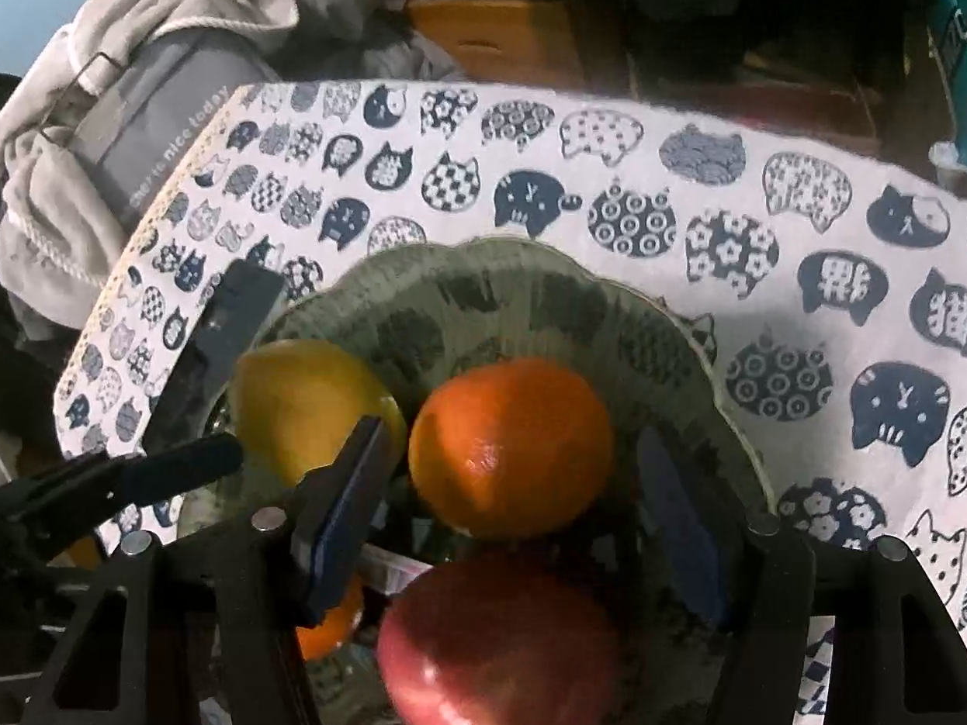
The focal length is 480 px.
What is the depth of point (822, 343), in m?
0.151
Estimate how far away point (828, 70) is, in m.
0.468
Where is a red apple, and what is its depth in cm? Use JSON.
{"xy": [498, 661], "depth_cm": 10.0}
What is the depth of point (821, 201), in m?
0.172
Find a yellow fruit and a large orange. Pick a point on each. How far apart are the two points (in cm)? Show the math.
Yellow fruit: at (299, 398), depth: about 16.6 cm
Large orange: at (511, 447), depth: about 12.6 cm
Gap across the image: about 7.9 cm
Depth gap = 16.6 - 12.6 = 4.0 cm
Total distance = sqrt(gap across the image^2 + depth gap^2) = sqrt(7.9^2 + 4.0^2) = 8.9 cm
